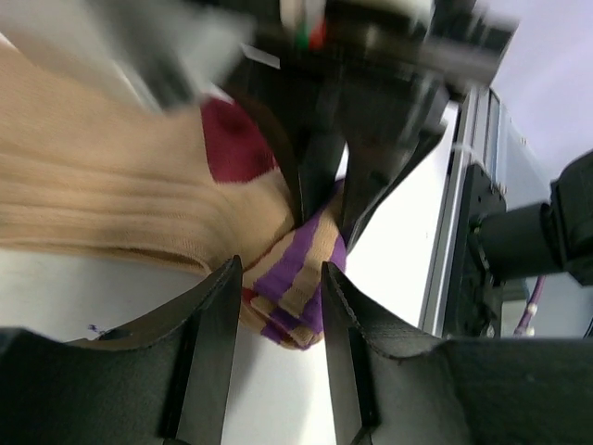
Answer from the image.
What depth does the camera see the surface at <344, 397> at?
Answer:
7.6 cm
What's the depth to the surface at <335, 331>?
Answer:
9.4 cm
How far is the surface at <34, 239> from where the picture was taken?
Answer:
13.0 cm
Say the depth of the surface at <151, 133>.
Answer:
16.1 cm
